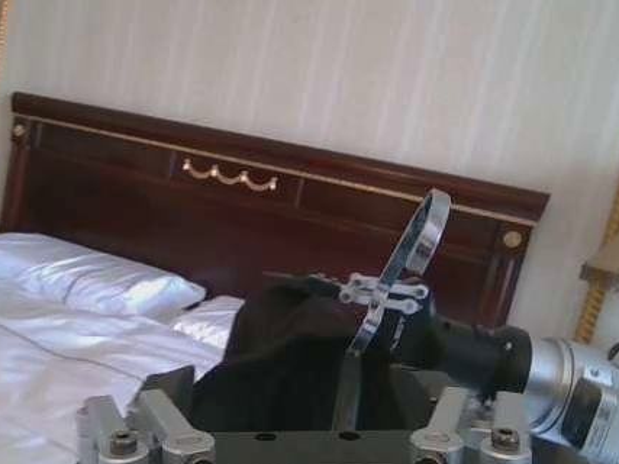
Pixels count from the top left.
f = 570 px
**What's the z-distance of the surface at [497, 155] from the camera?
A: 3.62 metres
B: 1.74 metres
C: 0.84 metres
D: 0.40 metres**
B

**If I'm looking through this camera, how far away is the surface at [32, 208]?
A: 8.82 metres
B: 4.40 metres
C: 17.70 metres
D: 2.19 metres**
D

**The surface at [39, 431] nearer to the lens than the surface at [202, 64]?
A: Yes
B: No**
A

